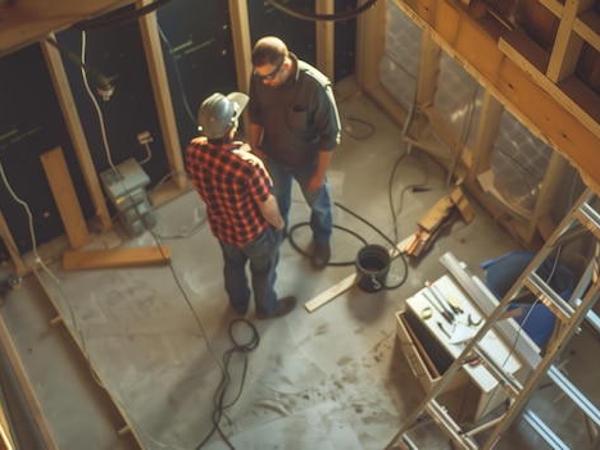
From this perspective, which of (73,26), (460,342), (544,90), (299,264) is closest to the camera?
(73,26)

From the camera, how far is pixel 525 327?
13.7 feet

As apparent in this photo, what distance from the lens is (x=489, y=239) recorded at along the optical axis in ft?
16.5

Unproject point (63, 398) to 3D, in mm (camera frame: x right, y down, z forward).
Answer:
(-1320, 967, 4481)

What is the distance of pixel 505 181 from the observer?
4870 mm

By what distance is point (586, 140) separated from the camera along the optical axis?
7.57 feet

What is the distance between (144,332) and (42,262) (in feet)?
2.79

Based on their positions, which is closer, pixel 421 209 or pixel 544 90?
pixel 544 90

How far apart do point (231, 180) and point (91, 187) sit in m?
1.48

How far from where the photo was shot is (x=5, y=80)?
13.7 ft

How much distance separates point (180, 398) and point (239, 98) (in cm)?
170

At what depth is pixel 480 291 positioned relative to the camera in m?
4.24

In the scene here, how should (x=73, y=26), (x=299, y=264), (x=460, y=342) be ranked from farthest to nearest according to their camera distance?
1. (x=299, y=264)
2. (x=460, y=342)
3. (x=73, y=26)

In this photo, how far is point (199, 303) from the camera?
483 centimetres

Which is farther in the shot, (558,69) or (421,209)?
(421,209)

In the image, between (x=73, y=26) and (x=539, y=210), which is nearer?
(x=73, y=26)

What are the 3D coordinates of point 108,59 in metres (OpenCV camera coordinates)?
(-1.07, -0.92, 4.46)

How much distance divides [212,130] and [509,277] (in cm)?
197

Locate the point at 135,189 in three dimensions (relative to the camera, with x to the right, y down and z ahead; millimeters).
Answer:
(-1012, -221, 4920)

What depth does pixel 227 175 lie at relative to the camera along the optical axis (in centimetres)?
373

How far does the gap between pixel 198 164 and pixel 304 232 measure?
4.85ft

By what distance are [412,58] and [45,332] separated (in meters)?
2.91

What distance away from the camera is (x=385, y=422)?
171 inches
